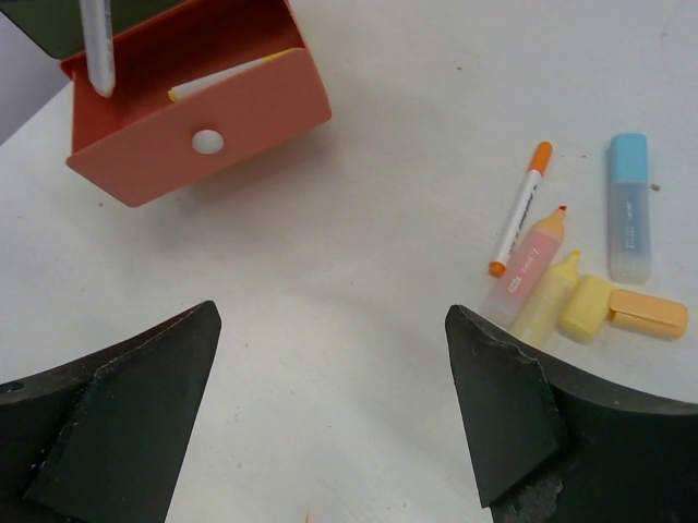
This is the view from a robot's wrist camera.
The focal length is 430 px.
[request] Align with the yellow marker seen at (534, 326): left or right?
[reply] right
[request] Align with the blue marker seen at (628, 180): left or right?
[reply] right
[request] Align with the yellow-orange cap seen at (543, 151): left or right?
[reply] right
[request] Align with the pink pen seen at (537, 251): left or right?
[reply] right
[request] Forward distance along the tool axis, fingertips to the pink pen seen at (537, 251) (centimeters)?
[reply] 12.1 cm
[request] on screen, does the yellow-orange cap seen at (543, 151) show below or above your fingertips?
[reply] above
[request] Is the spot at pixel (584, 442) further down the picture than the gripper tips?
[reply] yes
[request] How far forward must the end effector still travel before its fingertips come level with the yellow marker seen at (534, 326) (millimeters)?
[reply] 68 mm
